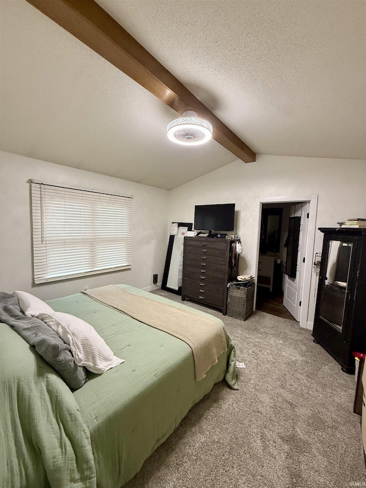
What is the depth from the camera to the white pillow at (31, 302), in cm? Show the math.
Opposite edges: (14, 291), (53, 313)
Physical span parallel to the image plane ≈ 35.2 cm
Span in pixels = √((53 − 14)² + (313 − 291)²) = 45 px
Focal length ≈ 200 px
Distance from the camera = focal length × physical span ÷ span in pixels = 200 × 35.2 ÷ 45 = 156.4 cm
